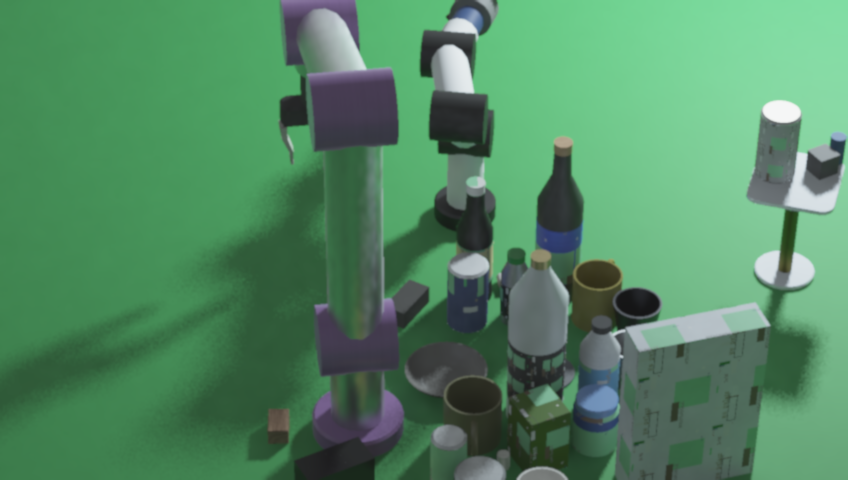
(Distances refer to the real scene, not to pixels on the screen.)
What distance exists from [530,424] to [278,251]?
0.69 m

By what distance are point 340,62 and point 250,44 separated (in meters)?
1.16

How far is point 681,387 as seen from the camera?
10.889 feet

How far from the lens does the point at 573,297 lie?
372.1 cm

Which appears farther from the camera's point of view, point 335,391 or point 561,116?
point 561,116

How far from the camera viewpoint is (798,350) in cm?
369.6

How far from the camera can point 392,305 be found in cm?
341.0

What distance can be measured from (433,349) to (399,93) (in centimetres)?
74.7

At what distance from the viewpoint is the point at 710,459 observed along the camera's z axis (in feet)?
11.25

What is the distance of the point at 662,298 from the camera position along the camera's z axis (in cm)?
379.8

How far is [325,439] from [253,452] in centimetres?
11.3

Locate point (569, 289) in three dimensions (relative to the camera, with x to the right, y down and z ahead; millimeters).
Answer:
(238, 81, 3772)

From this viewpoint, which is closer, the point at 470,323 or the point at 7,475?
the point at 7,475

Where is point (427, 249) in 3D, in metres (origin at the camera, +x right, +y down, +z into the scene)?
(0.006, 0.016, 3.898)

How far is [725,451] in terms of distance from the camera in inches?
135.00

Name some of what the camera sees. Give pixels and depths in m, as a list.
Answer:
- mug [595,292]: 3.676 m

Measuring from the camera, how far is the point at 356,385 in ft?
11.28
